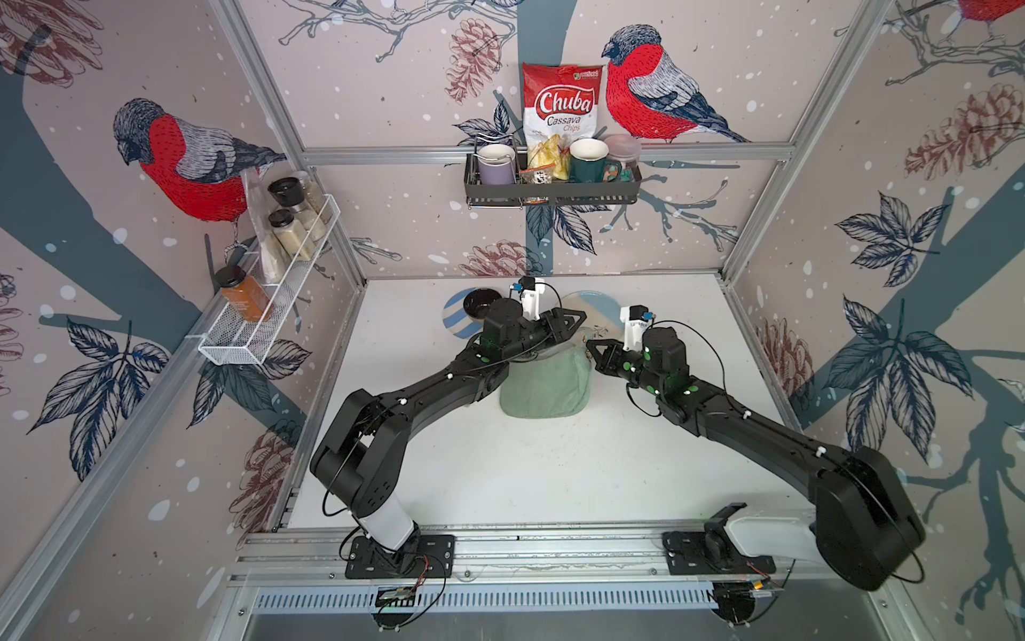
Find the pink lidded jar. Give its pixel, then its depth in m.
(624, 149), 0.860 m
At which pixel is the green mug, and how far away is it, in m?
(590, 159), 0.813 m
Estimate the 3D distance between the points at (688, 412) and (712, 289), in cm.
72.7
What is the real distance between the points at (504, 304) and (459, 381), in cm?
15.6
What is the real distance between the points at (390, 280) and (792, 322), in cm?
115.9
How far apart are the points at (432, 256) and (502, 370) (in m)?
0.68
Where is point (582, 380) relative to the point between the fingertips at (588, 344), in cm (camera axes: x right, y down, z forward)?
-1.9, 7.0, -4.2
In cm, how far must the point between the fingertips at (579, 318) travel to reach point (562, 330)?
8.7
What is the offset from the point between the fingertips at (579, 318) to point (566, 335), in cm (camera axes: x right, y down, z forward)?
-3.6, 3.1, -7.4
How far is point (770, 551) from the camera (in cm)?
61.2
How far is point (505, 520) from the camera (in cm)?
79.6
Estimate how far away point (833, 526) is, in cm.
42.5
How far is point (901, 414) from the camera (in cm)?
71.2
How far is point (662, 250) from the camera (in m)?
1.25
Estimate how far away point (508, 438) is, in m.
0.91
